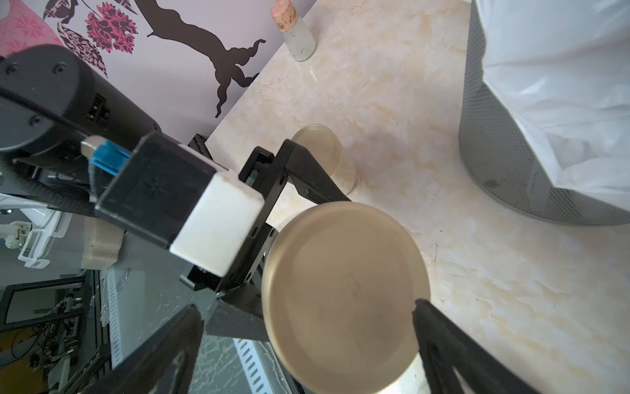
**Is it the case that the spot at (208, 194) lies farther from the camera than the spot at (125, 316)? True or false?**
False

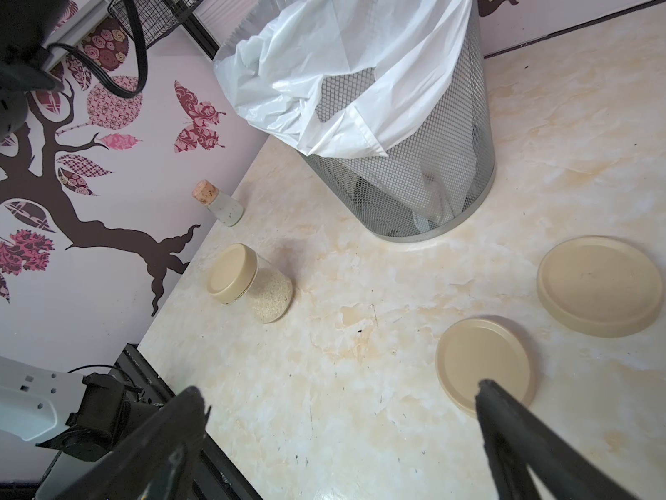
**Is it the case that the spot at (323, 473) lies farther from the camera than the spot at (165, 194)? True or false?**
False

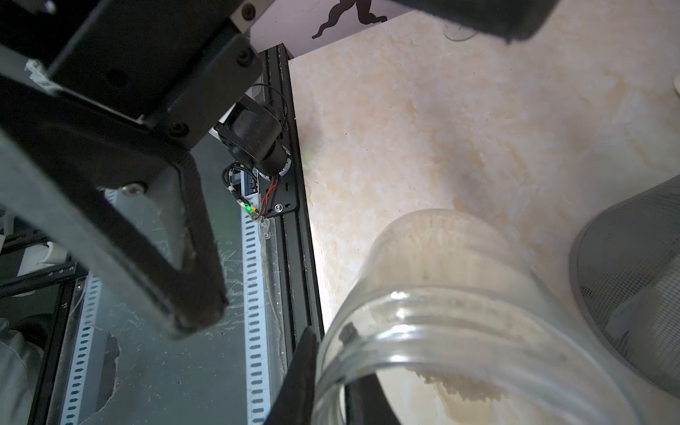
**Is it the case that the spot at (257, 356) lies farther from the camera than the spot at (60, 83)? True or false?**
True

